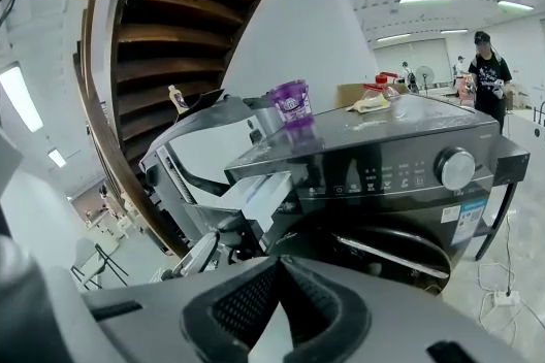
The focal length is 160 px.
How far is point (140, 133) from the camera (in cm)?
121.4
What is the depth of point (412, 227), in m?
0.242
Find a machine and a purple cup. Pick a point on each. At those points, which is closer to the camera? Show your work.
Machine: pixel (401, 175), depth ≈ 21.4 cm
Purple cup: pixel (291, 102), depth ≈ 59.1 cm
Depths: 21.4 < 59.1
Answer: machine
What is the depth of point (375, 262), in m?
0.269
